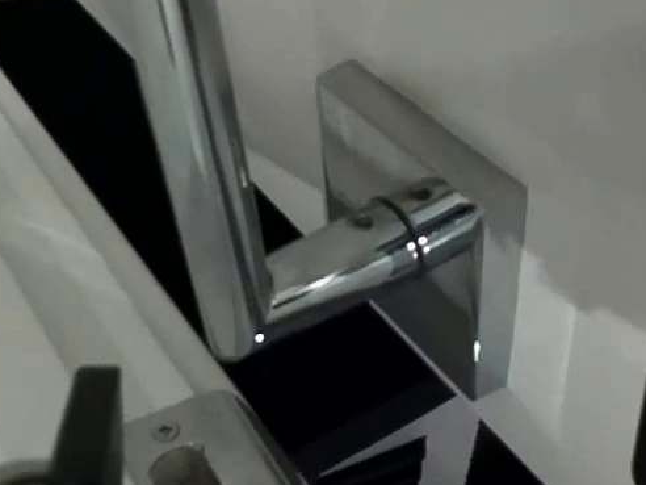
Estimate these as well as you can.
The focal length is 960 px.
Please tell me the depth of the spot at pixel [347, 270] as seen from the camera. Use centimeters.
23 centimeters
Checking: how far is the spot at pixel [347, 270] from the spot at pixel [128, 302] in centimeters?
11 centimeters
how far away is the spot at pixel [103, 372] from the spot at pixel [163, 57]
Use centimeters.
5 centimeters
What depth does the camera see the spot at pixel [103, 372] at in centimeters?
15 centimeters
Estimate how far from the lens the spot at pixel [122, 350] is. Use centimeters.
29 centimeters
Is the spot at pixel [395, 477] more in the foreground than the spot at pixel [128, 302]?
no
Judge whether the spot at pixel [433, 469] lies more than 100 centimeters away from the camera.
no
